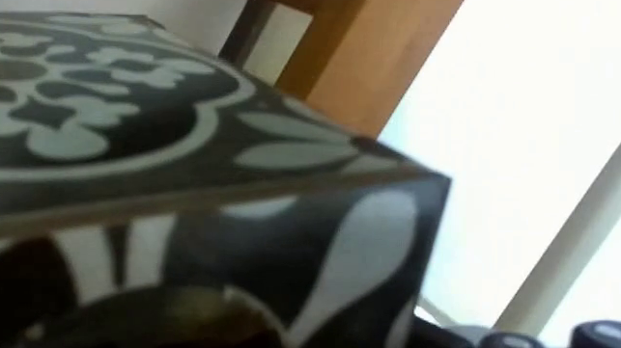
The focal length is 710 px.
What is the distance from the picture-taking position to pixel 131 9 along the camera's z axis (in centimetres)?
44.7

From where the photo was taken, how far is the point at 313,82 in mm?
414

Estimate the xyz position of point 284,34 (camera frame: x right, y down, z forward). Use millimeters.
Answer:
(-20, -101, 527)

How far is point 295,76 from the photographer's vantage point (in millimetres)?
427

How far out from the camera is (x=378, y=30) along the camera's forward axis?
1.382 ft

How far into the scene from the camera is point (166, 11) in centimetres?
45.9

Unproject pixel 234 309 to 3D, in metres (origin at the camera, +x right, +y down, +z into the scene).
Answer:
(-0.011, 0.019, 0.098)

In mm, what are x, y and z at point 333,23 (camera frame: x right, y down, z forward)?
(12, -86, 423)

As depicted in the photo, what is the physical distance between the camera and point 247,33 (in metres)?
0.528

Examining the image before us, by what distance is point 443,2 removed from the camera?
1.438ft

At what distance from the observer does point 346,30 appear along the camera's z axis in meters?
0.412

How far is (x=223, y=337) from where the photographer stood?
0.325ft
